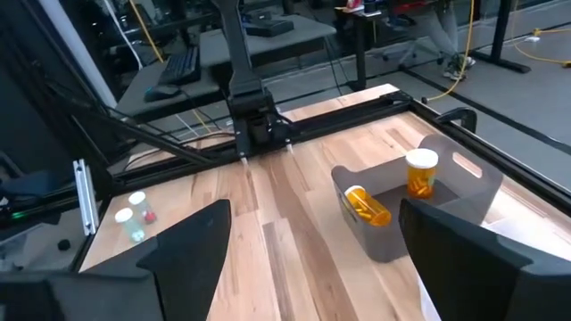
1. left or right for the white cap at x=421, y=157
right
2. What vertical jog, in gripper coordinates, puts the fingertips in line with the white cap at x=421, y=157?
down 9.6 centimetres
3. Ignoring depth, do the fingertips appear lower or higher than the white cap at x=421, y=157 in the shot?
lower
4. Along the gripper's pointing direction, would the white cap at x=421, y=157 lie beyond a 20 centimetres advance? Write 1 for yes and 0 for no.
1
